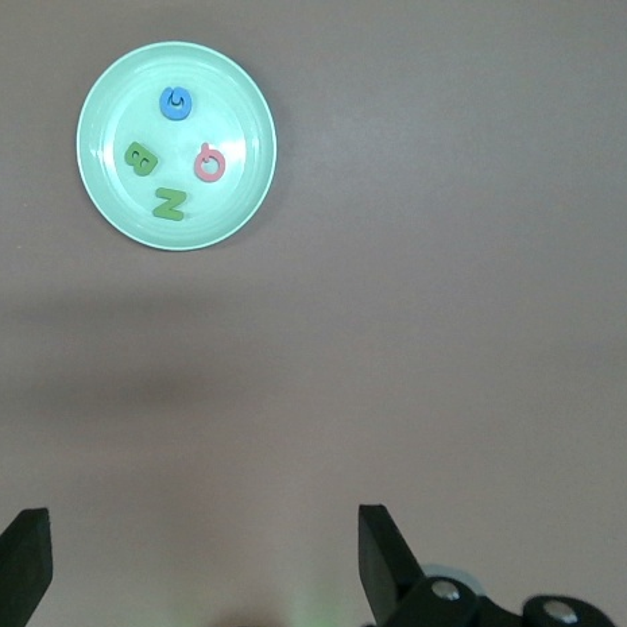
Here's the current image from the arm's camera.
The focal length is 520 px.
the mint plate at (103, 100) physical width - 0.200 meters
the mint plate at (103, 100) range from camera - 0.513 meters
